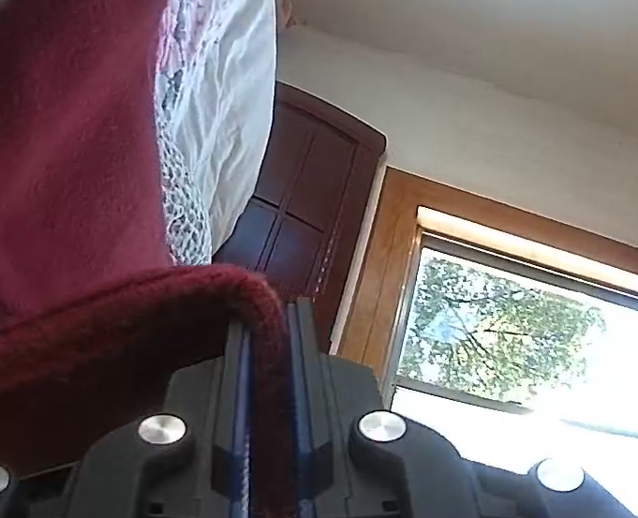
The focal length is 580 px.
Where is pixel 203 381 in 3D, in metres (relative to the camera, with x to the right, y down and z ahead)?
(-0.018, 0.020, 0.092)

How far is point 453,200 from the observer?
6.348ft

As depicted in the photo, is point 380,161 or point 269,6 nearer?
point 269,6

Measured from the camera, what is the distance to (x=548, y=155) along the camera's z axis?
212.3 cm

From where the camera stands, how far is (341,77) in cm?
212.0

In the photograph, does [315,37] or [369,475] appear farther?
[315,37]

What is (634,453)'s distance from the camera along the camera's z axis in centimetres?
171.3

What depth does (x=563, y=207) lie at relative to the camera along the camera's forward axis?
2.01m

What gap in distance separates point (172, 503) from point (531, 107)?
2442 mm

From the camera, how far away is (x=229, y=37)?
3.735ft

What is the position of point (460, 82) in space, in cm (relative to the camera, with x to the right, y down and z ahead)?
(59.0, -70.4, 223.6)

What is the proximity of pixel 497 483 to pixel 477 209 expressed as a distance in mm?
1940

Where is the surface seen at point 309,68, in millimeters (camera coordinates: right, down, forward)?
(-30, -718, 2103)

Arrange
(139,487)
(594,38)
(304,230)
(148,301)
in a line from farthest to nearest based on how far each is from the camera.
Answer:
(594,38)
(304,230)
(148,301)
(139,487)

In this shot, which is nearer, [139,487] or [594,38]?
[139,487]

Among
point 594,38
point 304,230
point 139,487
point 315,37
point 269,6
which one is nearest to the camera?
point 139,487

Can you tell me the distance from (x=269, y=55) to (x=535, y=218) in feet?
3.79

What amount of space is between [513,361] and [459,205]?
559 millimetres

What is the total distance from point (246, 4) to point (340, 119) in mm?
756

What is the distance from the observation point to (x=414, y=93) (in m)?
2.16

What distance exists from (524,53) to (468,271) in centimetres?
89.8

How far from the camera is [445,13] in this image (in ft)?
6.58

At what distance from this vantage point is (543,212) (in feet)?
6.50
